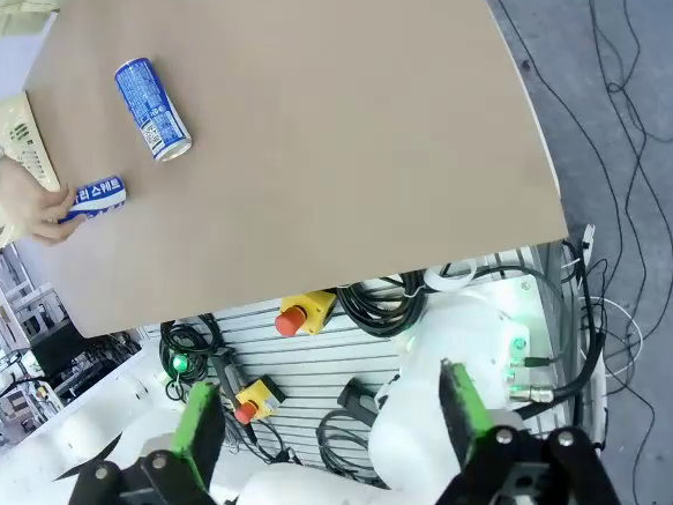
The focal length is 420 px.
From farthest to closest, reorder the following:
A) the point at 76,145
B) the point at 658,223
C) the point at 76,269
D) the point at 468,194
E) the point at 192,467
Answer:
1. the point at 658,223
2. the point at 76,269
3. the point at 76,145
4. the point at 468,194
5. the point at 192,467

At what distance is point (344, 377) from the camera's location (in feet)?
2.514

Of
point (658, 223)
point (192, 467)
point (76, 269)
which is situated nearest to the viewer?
point (192, 467)

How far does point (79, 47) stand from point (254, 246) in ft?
1.545

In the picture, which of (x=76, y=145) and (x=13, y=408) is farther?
(x=13, y=408)

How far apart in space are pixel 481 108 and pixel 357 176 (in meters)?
0.145

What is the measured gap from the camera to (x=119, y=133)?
1.874 ft

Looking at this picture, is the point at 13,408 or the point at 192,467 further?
the point at 13,408

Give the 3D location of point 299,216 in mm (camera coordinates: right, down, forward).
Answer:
(-42, -41, 476)

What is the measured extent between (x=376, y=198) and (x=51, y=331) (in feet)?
10.736

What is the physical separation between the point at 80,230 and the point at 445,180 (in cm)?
74.7

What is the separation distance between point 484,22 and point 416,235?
0.216 m

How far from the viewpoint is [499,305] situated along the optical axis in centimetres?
53.0

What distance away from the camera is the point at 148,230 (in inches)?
24.93

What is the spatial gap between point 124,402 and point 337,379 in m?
0.547

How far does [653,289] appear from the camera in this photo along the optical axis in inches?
42.90

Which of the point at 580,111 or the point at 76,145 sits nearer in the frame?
the point at 76,145

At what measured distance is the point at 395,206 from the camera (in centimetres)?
41.3

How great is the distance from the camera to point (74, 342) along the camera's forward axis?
108.01 inches

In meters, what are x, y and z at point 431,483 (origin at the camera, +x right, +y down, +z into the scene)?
(0.087, 0.211, 0.333)

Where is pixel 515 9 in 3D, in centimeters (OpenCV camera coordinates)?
(52.5, -72.1, 100.0)

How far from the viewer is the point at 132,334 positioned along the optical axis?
2995mm

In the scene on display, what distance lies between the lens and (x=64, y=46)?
22.04 inches
